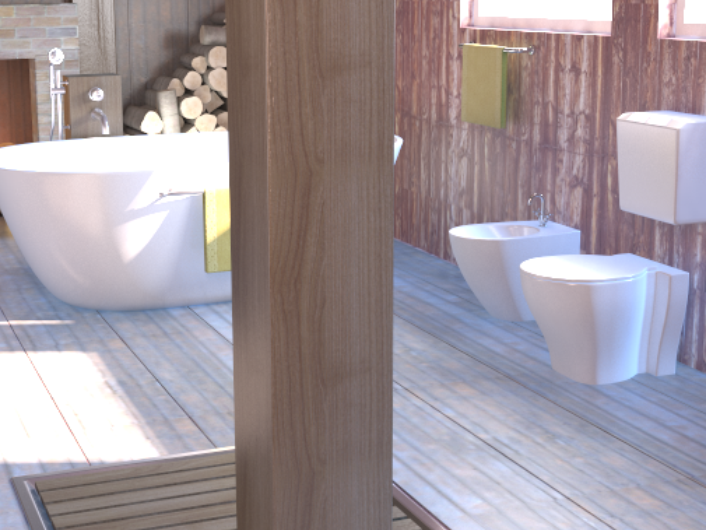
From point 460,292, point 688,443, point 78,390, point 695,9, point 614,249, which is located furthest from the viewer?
point 460,292

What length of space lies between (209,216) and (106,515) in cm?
204

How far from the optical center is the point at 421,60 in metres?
6.42

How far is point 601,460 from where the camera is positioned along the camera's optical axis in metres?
3.72

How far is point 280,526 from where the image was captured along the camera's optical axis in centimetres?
246

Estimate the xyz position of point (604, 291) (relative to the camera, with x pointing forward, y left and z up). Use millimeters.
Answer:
(4272, -842, -88)

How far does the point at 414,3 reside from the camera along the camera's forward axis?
6.44 meters

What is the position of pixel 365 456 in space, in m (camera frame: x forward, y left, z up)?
(2.51, -0.02, -0.38)

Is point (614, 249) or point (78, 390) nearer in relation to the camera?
point (78, 390)

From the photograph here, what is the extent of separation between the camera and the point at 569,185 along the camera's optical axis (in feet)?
17.2

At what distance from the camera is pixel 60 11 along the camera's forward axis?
7.18 metres

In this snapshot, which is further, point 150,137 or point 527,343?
point 150,137

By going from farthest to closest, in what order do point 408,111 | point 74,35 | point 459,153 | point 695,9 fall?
point 74,35, point 408,111, point 459,153, point 695,9

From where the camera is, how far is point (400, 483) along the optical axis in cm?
353

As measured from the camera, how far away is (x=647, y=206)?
4479mm

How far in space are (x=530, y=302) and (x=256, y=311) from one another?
2.13m

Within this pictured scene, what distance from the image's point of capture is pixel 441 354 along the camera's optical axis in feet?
15.6

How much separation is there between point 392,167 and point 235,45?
392mm

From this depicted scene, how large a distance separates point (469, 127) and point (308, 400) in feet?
12.3

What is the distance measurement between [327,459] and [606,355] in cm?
212

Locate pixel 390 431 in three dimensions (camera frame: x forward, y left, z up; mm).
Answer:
(2516, -74, -333)

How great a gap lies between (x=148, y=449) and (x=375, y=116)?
176 cm
